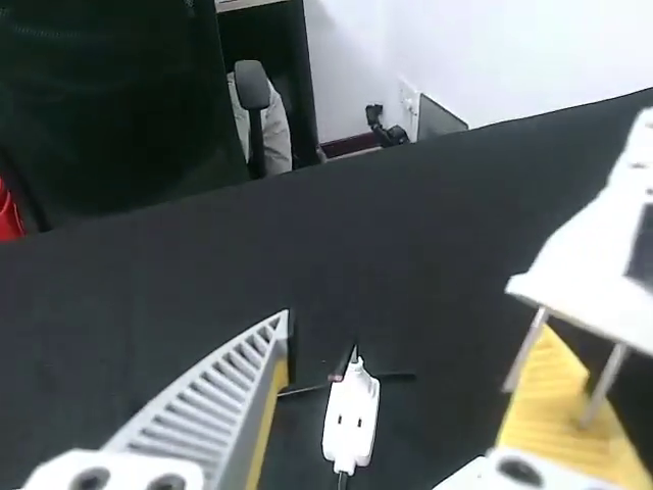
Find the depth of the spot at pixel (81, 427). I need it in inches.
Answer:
12.2 in
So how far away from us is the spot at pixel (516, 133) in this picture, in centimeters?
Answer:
56.4 cm
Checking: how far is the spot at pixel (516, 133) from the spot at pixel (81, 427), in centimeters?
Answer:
53.7 cm
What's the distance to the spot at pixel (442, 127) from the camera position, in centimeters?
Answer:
150.3 cm
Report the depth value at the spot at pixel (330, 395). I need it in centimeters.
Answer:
31.2 cm
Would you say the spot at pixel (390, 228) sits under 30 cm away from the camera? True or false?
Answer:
False
